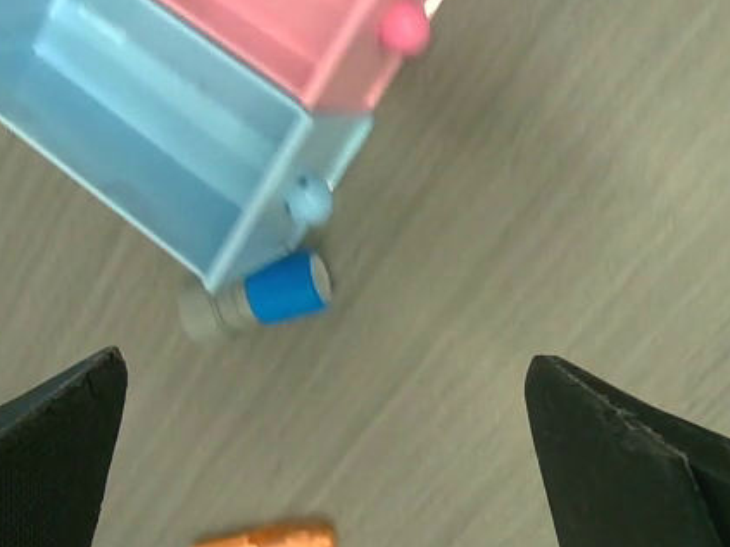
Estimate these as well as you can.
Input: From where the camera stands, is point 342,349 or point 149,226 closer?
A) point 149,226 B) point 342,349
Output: A
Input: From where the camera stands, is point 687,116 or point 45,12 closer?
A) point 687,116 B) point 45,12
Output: A
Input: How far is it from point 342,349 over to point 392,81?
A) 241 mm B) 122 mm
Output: B
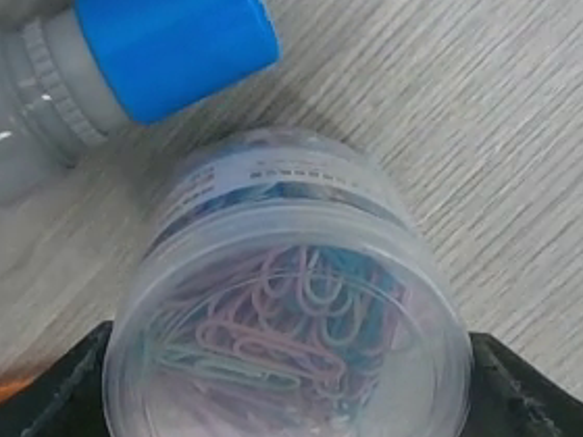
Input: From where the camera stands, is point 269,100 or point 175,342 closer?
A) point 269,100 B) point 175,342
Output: B
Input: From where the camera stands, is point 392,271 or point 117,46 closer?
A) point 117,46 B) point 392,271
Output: B
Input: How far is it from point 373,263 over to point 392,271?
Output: 3 mm
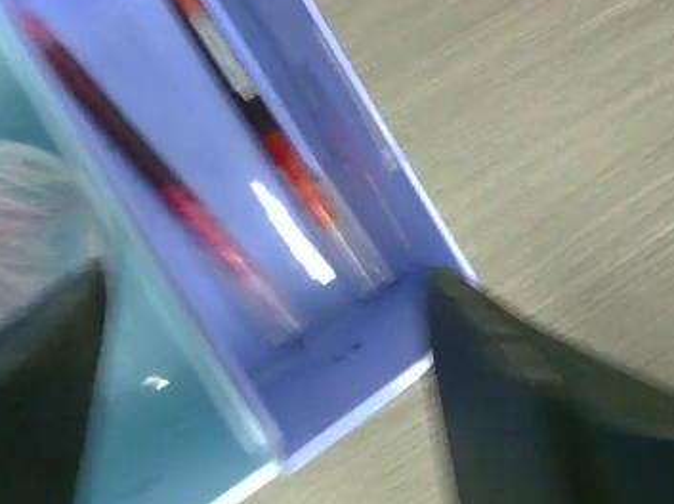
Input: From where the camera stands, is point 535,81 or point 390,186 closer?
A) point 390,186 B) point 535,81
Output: A
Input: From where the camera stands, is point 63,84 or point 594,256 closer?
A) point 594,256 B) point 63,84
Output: B
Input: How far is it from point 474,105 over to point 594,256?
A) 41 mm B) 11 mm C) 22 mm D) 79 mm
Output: D
